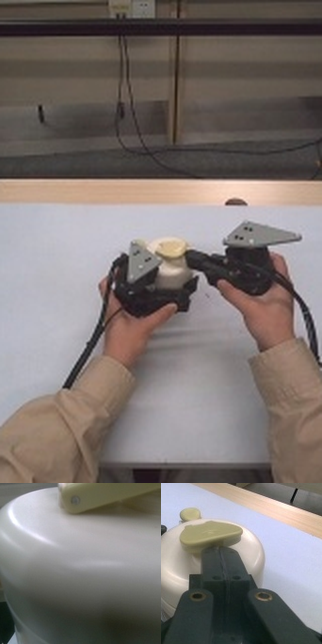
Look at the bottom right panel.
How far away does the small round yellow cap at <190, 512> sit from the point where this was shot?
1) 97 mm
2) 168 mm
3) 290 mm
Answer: 2
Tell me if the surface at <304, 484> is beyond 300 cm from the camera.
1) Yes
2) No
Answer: 2
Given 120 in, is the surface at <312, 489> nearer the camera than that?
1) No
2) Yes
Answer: 2
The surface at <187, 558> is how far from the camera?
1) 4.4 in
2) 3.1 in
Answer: 1
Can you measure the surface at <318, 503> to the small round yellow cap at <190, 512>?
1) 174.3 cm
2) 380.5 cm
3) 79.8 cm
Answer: 1
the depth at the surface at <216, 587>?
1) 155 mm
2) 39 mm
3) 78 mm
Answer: 3
